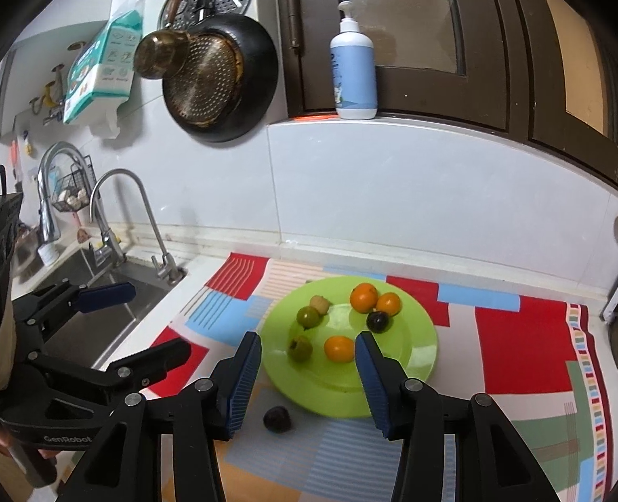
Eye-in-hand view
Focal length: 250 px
Which is nearer to us in this shot, the spot at (411,401) or the spot at (307,70)? The spot at (411,401) is closer.
What is the depth value of the spot at (235,156)? Approximately 14.7 in.
How far from the camera would you say the spot at (322,316) is? Estimated at 12.8 in.
How far does the camera sit from the spot at (264,452)? Looks like 7.0 in.
